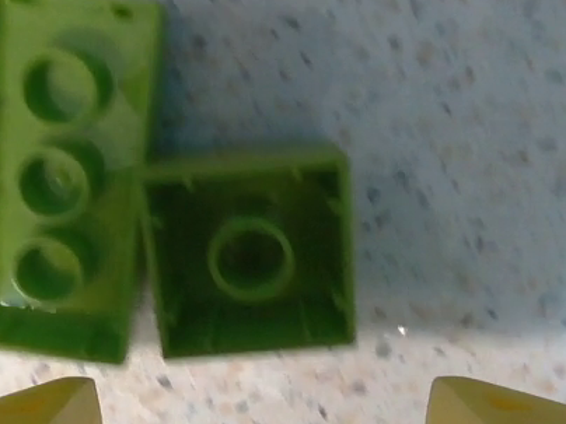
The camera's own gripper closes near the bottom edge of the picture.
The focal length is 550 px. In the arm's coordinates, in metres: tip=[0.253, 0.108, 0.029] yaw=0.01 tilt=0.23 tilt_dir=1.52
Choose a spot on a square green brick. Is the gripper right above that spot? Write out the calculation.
Square green brick: at (250, 253)
Where the gripper would land: (260, 342)
Gap right in the picture ≈ -0.002 m
Gap up in the picture ≈ 0.024 m
Picture right, in the arm's axes = (cos(yaw), sin(yaw)) = (cos(0.01), sin(0.01)) = (1.000, 0.010)
Picture up, in the arm's axes = (-sin(yaw), cos(yaw)) = (-0.010, 1.000)
Move = gap right · picture right + gap up · picture up = -0.002 · (1.000, 0.010) + 0.024 · (-0.010, 1.000) = (-0.002, 0.024) m
New position = tip + move = (0.253, 0.108) + (-0.002, 0.024) = (0.251, 0.132) m
Length of the move = √((-0.002)² + 0.024²) = 0.024 m
Lined up (within 0.02 m)? 0.024 ≥ 0.02, so no
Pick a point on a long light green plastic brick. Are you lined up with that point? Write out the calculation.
Long light green plastic brick: at (55, 223)
Where the gripper would land: (260, 342)
Gap right in the picture ≈ -0.037 m
Gap up in the picture ≈ 0.028 m
Picture right, in the arm's axes = (cos(yaw), sin(yaw)) = (cos(0.01), sin(0.01)) = (1.000, 0.010)
Picture up, in the arm's axes = (-sin(yaw), cos(yaw)) = (-0.010, 1.000)
Move = gap right · picture right + gap up · picture up = -0.037 · (1.000, 0.010) + 0.028 · (-0.010, 1.000) = (-0.037, 0.028) m
New position = tip + move = (0.253, 0.108) + (-0.037, 0.028) = (0.216, 0.136) m
Length of the move = √((-0.037)² + 0.028²) = 0.046 m
Lined up (within 0.02 m)? 0.046 ≥ 0.02, so no
